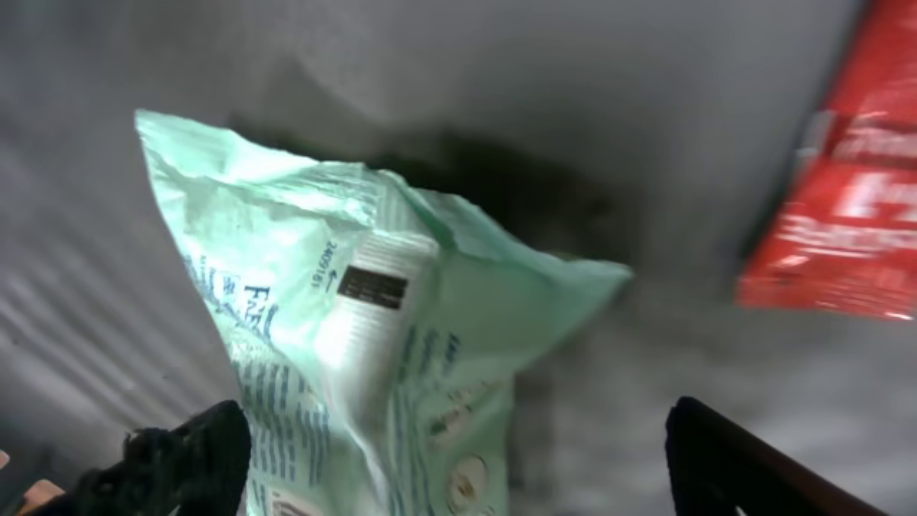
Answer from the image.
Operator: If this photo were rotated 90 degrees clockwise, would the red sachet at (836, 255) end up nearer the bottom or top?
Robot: bottom
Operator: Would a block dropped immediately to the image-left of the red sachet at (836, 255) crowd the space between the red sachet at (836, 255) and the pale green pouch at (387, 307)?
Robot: yes
